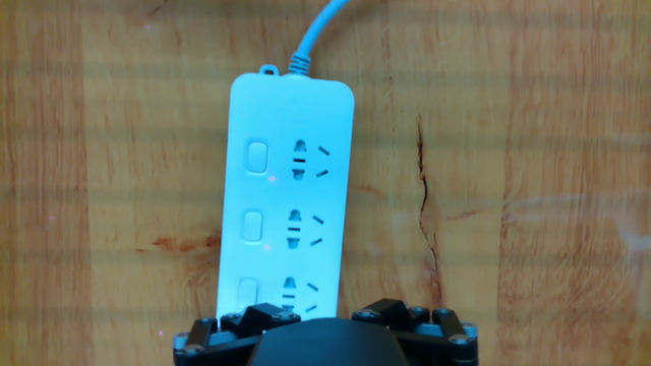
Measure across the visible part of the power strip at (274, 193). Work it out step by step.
Physical span ≈ 7.4 cm
Opposite edges: (224, 190), (346, 199)
Span in the image = √((346 - 224)² + (199 - 190)²) = 122 px
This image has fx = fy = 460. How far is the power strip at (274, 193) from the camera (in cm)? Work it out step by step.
Distance = focal length × physical span / span in the image = 460 × 7.4 / 122 = 27.9 cm
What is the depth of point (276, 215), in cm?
27.8
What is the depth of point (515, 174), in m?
0.312
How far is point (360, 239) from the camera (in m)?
0.312
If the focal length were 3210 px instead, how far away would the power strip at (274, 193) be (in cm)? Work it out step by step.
Distance = focal length × physical span / span in the image = 3210 × 7.4 / 122 = 194.7 cm
